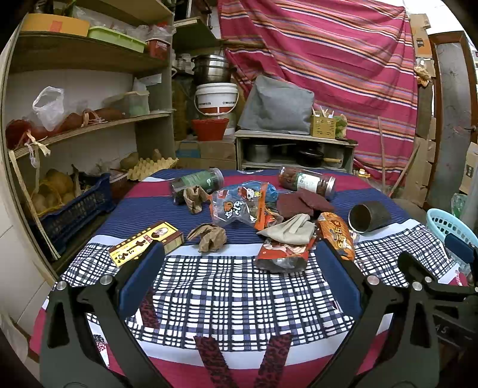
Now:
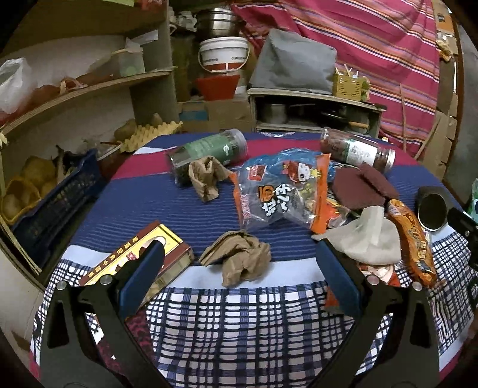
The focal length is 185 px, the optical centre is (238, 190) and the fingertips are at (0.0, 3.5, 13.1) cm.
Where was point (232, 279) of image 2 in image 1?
[204, 247]
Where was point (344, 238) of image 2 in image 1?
[270, 229]
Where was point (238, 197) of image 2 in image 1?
[211, 208]
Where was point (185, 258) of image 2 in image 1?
[179, 239]
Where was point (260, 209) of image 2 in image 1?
[224, 215]
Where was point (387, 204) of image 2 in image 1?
[318, 215]
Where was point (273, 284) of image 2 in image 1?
[228, 254]
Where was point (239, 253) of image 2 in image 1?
[208, 233]
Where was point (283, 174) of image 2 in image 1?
[238, 195]
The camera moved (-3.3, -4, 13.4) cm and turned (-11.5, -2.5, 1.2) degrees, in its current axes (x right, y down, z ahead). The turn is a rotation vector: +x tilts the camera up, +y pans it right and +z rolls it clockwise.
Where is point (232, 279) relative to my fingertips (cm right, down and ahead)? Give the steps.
In image 1: (204, 247)
Lens distortion: small
With the camera's turn undone = (204, 247) rotated by (11.5, 2.5, -1.2) degrees = (214, 209)
Parallax in y = 209 - 279 = -70 px
Pixels from centre = 209 - 190 = 19 px
Depth = (focal length · move down - pixels from centre · move ahead) / parallax = (185 · (-4) - 19 · 13.4) / (-70) = (-740 - 254.6) / (-70) = -994.6 / (-70) = 14.2 cm
Right of the camera ≈ -0.6 cm
Down from the camera ≈ 7.5 cm
From the fingertips = (right, down, depth) - fingertips = (-0.6, 7.5, 14.2) - (0.0, 3.5, 13.1) = (-0.6, 4.0, 1.1) cm
Is that point where the fingertips would close? no
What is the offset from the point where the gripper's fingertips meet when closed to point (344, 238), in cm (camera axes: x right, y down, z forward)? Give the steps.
In image 1: (270, 229)
Lens distortion: too large to triangulate
Estimated depth ≈ 13.6 cm
Right of the camera ≈ 9.1 cm
Down from the camera ≈ 4.2 cm
From the fingertips = (right, down, depth) - fingertips = (9.1, 4.2, 13.6) - (0.0, 3.5, 13.1) = (9.1, 0.7, 0.5) cm
Is that point where the fingertips would close? no
